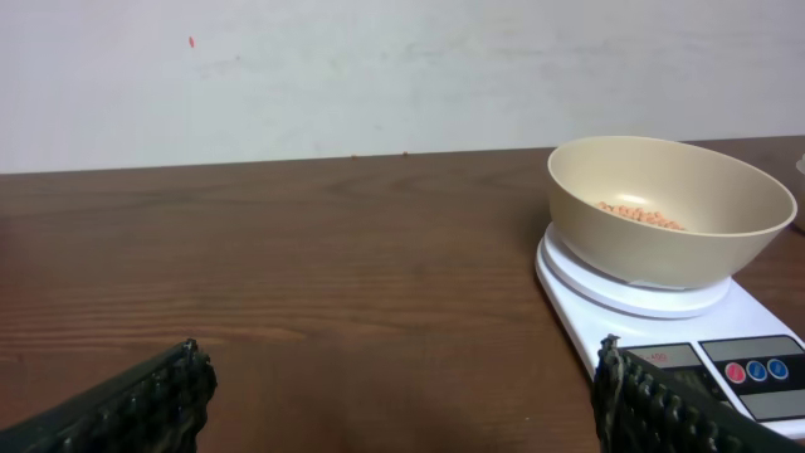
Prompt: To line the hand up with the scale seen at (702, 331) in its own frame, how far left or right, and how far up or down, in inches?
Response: right by 8.2 inches; down by 4.6 inches

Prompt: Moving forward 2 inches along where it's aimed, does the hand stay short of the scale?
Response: yes

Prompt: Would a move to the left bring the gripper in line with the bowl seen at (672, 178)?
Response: no

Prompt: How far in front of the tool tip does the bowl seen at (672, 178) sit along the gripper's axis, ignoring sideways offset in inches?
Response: 11.0 inches

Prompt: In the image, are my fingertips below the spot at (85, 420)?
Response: no

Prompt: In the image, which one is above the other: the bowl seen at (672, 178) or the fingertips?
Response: the bowl seen at (672, 178)

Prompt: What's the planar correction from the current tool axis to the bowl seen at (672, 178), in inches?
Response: right by 9.5 inches; down by 1.9 inches

